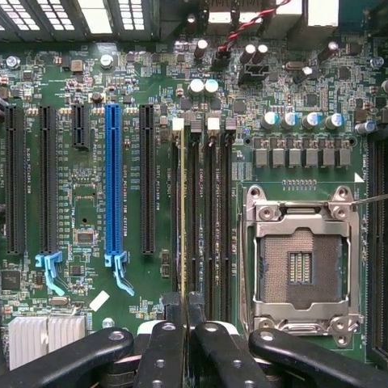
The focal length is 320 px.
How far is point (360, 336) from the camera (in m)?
0.201
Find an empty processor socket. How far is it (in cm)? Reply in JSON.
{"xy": [300, 266], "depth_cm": 19.8}
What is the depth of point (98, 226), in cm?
19.9
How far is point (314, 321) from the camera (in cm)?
19.6
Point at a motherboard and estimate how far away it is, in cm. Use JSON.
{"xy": [89, 186], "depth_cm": 19.9}
